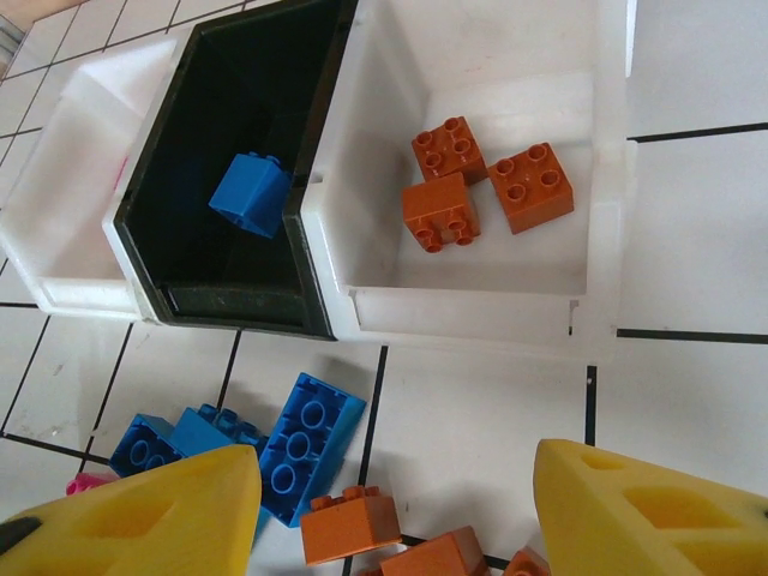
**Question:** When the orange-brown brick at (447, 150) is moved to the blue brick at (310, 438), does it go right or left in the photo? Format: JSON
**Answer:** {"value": "left"}

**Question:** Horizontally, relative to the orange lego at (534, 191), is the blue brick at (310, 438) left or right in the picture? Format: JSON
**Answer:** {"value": "left"}

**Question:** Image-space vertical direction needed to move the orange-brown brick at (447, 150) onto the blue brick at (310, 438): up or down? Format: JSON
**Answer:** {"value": "down"}

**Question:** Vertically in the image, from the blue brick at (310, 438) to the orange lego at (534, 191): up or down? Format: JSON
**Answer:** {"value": "up"}

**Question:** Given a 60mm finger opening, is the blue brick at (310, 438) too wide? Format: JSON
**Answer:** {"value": false}

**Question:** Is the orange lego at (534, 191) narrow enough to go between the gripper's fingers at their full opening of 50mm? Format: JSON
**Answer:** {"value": true}

